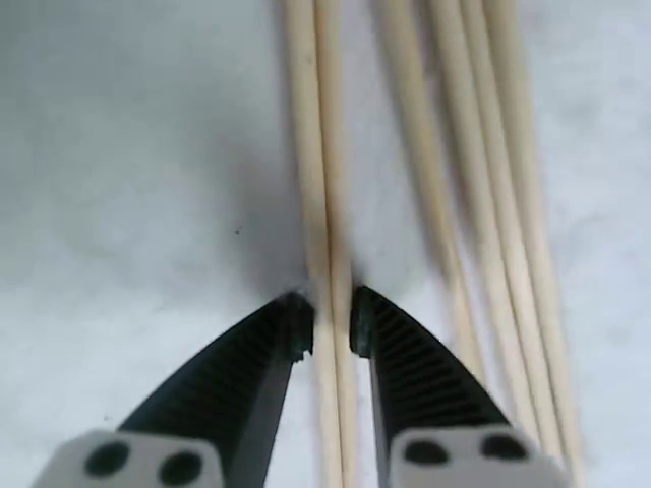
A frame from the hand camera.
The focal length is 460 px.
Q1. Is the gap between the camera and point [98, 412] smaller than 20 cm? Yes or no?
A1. Yes

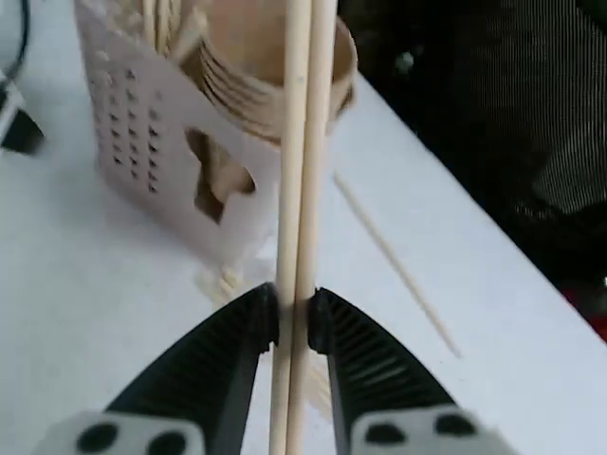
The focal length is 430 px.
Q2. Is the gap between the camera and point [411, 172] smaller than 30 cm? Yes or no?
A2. No

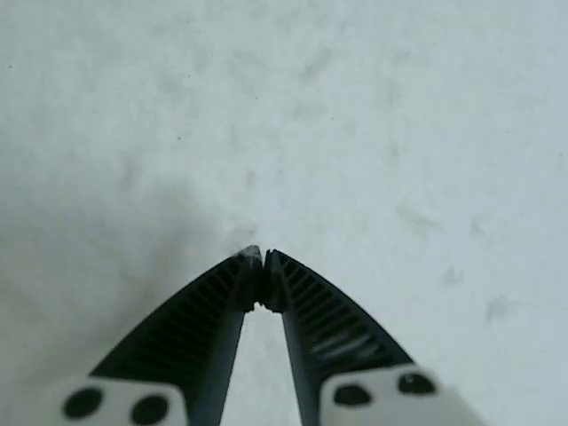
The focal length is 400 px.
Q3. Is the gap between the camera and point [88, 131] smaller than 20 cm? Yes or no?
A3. Yes

